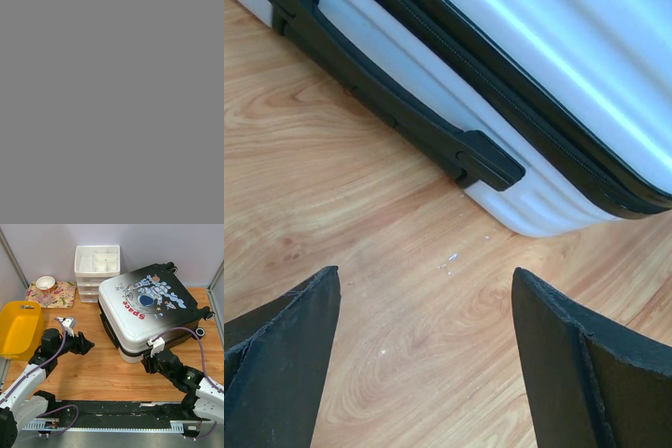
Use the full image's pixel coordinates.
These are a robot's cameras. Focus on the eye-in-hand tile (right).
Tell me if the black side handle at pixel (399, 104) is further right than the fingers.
Nope
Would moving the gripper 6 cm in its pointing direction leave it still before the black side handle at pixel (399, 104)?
Yep
